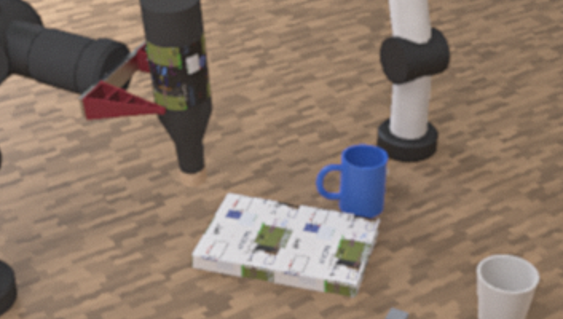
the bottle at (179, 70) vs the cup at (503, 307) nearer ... The bottle
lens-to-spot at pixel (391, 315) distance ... 1.33 meters
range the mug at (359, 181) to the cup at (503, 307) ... 0.31 meters
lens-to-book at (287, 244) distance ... 1.45 meters
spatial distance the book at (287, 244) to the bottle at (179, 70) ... 0.45 meters
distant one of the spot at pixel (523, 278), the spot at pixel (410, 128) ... The spot at pixel (410, 128)
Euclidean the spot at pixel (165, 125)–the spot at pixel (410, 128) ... 0.63 meters
